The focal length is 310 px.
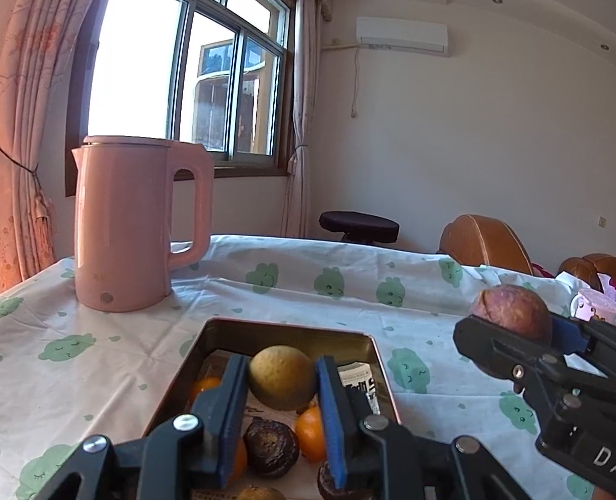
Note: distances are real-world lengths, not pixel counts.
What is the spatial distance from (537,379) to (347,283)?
1.190 feet

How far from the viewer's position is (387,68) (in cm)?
226.7

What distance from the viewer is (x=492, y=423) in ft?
0.684

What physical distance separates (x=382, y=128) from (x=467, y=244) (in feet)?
4.433

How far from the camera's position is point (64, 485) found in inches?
1.46

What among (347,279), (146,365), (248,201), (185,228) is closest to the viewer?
(146,365)

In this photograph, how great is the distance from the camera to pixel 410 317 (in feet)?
1.312

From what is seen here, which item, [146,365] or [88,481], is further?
[146,365]

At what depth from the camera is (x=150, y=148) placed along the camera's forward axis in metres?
0.307

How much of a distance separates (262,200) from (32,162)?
64.63 inches

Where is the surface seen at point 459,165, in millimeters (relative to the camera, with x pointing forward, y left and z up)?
(2263, -1256, 730)

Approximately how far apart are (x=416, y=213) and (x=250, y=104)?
1.564 meters

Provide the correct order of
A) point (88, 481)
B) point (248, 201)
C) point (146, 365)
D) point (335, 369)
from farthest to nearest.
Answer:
point (248, 201) > point (146, 365) > point (335, 369) > point (88, 481)

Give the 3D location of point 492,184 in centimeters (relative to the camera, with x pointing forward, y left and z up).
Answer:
(219.4, -154.1, 59.0)

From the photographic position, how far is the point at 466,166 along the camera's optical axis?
2.245 meters

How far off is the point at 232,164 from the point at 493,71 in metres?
2.314

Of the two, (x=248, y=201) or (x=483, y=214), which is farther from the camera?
(x=483, y=214)

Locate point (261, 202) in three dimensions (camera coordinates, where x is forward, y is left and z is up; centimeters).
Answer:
(215.2, 32.7, 34.0)

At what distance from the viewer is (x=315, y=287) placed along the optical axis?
0.439m

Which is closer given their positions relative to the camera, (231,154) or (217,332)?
(217,332)

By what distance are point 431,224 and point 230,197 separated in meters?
1.649

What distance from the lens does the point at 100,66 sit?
2.756 ft

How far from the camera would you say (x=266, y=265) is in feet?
1.459
